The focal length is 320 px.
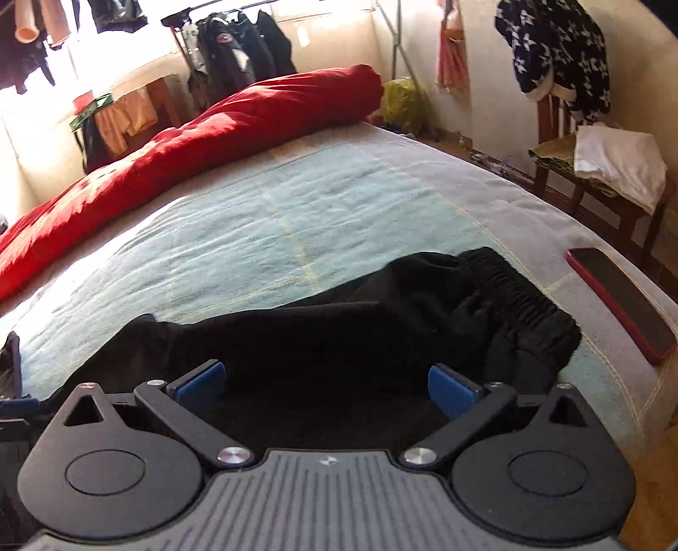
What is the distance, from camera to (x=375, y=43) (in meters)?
1.963

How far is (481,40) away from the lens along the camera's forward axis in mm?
1020

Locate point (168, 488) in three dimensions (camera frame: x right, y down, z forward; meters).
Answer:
(-0.028, 0.035, 0.042)

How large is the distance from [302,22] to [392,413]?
2600mm

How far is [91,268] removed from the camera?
0.461 meters

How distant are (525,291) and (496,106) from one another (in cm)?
149.8

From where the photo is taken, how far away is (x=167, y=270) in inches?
14.84

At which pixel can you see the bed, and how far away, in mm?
(297,221), 394 mm

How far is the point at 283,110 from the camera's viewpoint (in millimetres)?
651

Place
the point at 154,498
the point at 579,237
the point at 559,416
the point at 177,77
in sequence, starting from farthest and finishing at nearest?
the point at 177,77 → the point at 579,237 → the point at 559,416 → the point at 154,498

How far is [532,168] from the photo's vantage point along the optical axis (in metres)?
1.137

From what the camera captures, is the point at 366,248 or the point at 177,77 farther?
the point at 177,77

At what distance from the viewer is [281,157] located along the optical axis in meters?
0.611

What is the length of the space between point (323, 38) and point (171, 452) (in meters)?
2.663

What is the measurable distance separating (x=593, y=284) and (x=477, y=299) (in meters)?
0.157

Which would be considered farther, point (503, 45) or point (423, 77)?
point (423, 77)

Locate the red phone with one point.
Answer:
[623, 297]

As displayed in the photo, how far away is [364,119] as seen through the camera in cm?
78.1

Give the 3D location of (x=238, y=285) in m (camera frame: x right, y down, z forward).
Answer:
(-0.095, -0.007, 0.320)

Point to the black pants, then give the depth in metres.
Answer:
[382,331], 0.198 metres
